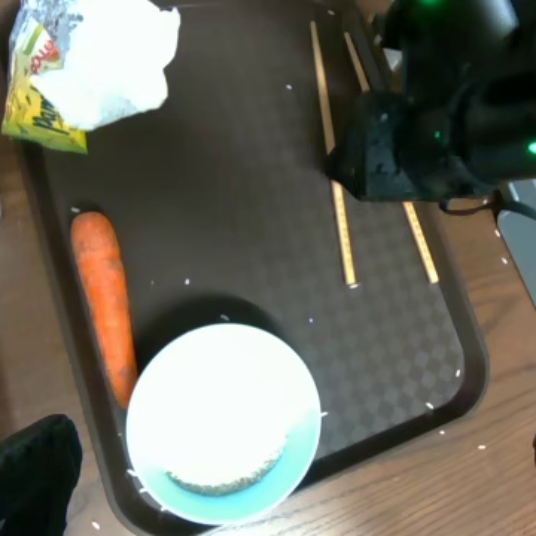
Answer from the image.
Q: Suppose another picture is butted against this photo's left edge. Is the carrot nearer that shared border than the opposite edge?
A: Yes.
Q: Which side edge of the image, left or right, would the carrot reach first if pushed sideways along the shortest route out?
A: Left.
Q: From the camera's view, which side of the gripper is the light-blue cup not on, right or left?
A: Right.
